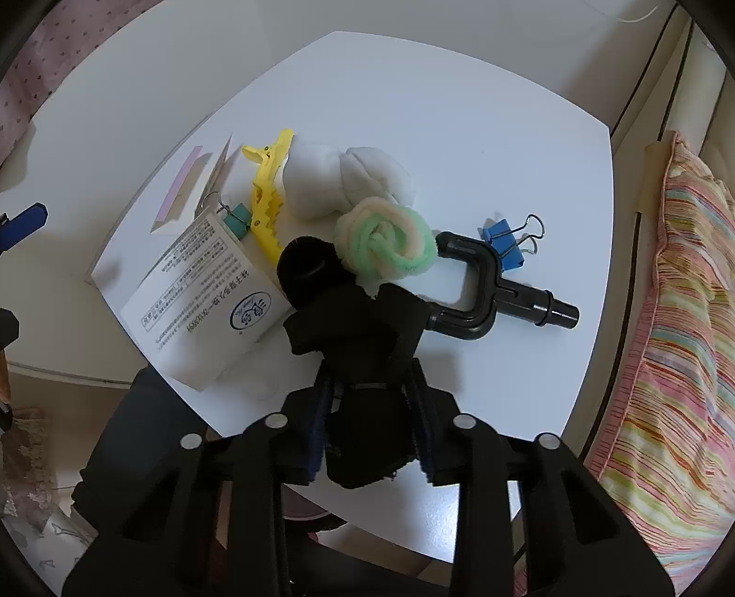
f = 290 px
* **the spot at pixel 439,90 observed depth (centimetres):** 19
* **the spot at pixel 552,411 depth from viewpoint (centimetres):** 12
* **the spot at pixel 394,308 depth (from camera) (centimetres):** 10
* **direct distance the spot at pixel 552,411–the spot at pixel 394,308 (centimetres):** 10
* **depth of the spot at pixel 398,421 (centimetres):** 10
